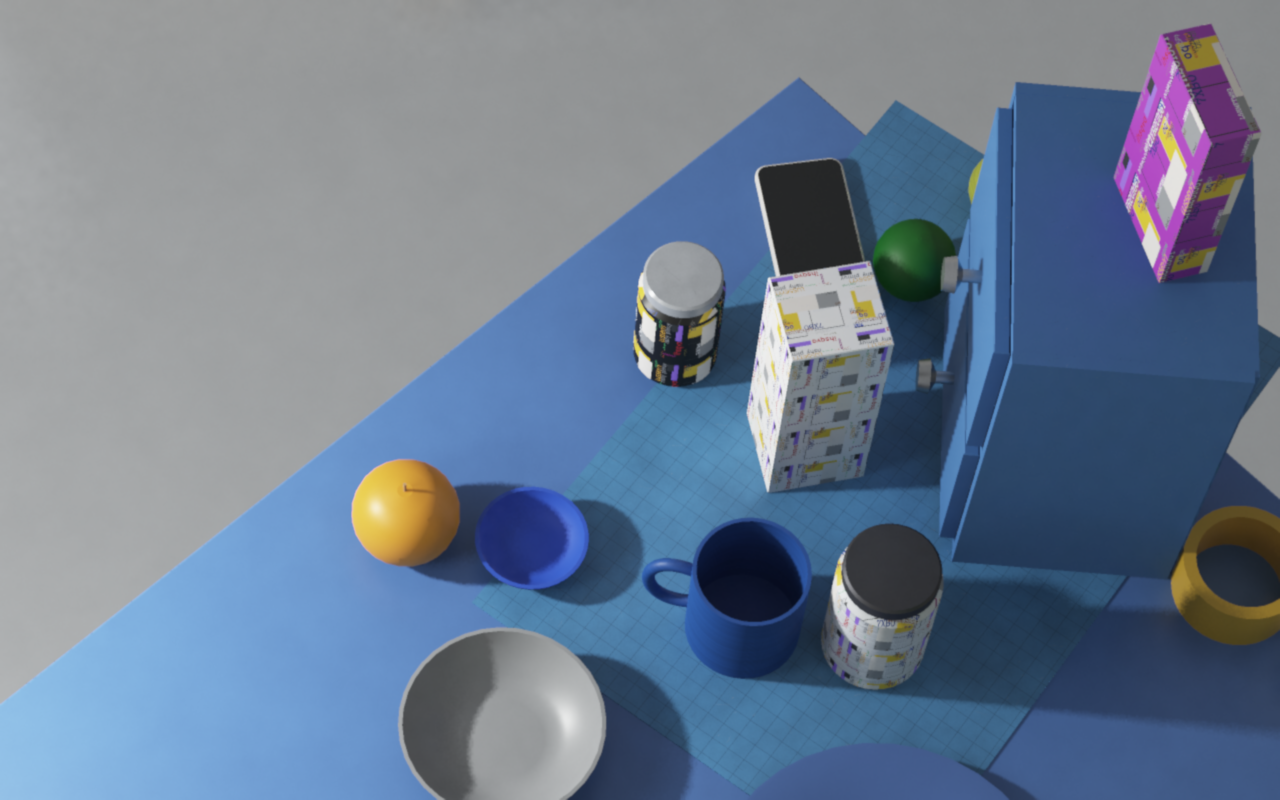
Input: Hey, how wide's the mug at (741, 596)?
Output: 0.11 m
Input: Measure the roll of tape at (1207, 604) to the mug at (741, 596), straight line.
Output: 0.35 m
